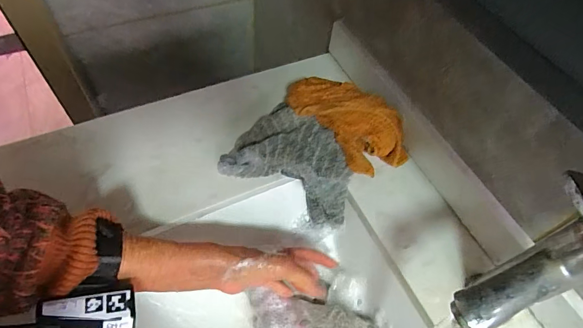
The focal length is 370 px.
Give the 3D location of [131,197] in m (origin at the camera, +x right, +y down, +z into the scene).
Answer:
(-0.183, 0.039, 0.424)

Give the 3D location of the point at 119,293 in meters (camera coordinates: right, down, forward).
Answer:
(-0.143, 0.107, 0.307)

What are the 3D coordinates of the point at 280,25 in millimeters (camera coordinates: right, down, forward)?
(-26, -336, 897)

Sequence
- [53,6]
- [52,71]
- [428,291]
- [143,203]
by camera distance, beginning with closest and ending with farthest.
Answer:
[428,291], [143,203], [53,6], [52,71]

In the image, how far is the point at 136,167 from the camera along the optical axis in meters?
0.446

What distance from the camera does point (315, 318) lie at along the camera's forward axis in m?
0.456

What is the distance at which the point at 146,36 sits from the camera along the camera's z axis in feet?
2.569

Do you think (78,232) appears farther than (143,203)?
No

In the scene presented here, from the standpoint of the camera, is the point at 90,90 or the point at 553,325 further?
the point at 90,90

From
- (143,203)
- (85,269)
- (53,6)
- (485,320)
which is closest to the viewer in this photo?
(485,320)

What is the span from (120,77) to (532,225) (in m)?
0.818

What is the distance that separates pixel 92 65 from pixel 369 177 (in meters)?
0.640

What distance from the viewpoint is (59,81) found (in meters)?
0.764

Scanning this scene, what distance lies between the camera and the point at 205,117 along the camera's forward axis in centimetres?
48.4

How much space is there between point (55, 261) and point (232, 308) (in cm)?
24.5

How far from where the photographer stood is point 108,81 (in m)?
0.818

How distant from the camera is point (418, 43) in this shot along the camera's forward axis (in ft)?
1.389

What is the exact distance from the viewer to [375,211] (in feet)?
1.412

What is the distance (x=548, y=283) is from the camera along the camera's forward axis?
256mm

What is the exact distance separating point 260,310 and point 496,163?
319 mm

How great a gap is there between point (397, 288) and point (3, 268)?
382 mm

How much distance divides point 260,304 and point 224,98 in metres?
0.272

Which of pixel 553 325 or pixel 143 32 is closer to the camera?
pixel 553 325
